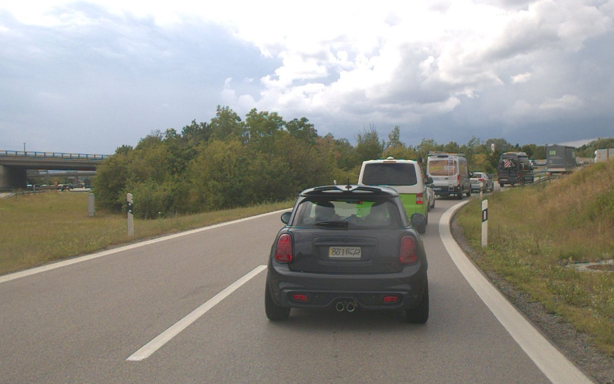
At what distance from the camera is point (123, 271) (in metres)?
10.8

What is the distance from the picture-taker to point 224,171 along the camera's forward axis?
4180cm

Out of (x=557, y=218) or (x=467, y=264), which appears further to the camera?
(x=557, y=218)

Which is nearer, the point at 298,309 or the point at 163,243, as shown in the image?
the point at 298,309

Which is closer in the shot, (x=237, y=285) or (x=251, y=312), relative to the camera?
(x=251, y=312)

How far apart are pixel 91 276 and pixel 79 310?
2775mm

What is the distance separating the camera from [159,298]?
826cm

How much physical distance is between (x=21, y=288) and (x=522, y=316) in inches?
256

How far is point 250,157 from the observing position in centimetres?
4901

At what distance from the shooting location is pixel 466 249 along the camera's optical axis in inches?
561

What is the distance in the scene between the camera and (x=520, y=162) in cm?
5480

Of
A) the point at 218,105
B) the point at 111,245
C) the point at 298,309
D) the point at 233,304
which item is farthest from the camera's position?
the point at 218,105

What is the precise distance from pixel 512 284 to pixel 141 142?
148 feet

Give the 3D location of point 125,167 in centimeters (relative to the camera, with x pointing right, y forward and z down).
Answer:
(-1198, 4338, -152)

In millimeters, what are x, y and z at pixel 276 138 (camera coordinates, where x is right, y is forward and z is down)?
(-2610, 55878, -4394)

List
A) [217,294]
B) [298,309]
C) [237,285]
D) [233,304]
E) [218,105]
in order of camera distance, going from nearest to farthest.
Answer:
[298,309] → [233,304] → [217,294] → [237,285] → [218,105]

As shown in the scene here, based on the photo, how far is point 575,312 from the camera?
7.55m

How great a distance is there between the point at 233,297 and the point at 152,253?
5.31 m

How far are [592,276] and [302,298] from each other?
210 inches

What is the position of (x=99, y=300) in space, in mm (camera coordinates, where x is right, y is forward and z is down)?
(-2576, 8191, 1277)

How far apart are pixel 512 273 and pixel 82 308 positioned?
257 inches

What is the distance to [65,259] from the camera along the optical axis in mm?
12320

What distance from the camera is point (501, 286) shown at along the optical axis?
363 inches
